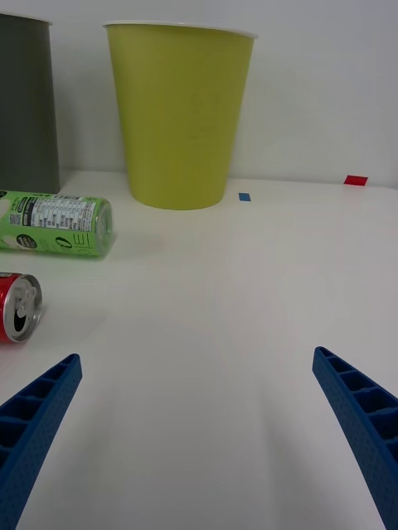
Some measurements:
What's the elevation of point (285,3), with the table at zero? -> About 0.278 meters.
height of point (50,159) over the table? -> About 0.055 meters.
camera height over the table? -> About 0.196 meters.
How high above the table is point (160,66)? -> About 0.188 meters.
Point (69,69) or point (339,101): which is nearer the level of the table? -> Point (339,101).
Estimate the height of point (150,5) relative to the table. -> About 0.264 meters.
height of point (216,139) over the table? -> About 0.103 meters.
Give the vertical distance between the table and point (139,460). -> About 0.000 meters.
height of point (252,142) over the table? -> About 0.069 meters.
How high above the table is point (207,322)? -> About 0.000 meters.
